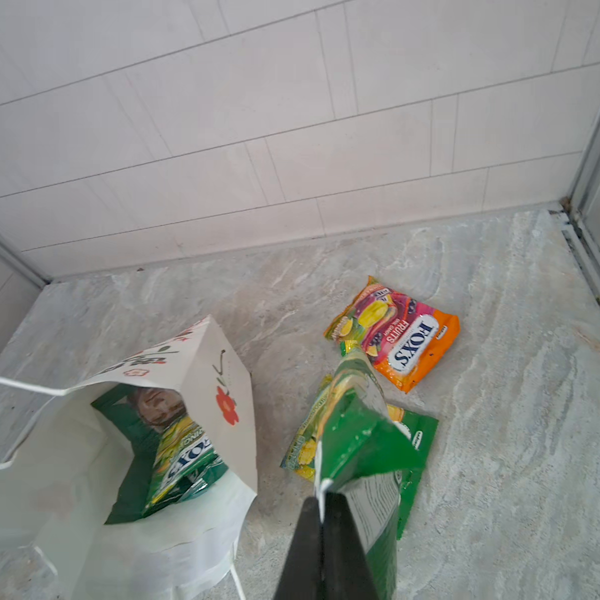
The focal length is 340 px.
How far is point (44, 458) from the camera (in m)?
0.310
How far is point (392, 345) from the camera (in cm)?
47.5
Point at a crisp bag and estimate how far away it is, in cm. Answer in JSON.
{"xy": [406, 334], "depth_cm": 48.6}
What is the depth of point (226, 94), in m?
0.516
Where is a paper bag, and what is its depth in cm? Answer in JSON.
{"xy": [39, 505], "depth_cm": 28.6}
